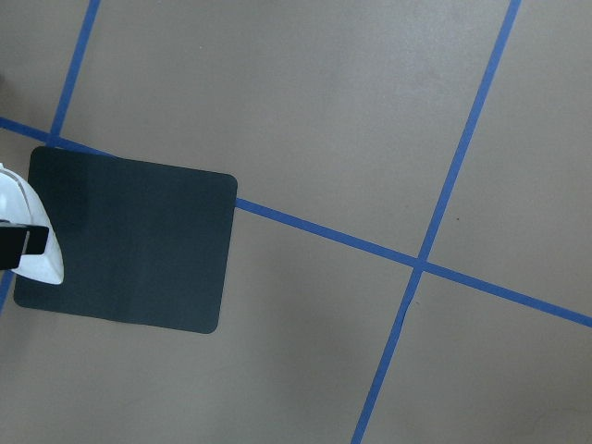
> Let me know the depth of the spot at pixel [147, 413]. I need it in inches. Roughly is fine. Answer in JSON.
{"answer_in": 17}
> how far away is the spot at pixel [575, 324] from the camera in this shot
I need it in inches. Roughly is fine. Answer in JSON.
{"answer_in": 18}
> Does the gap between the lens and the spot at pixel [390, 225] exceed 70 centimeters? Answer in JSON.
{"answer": false}
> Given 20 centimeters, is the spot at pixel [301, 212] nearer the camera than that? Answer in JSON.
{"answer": false}
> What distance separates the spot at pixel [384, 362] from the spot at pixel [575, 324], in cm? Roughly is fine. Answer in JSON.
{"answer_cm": 21}
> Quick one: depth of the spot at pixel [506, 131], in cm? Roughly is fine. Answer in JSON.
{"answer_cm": 44}
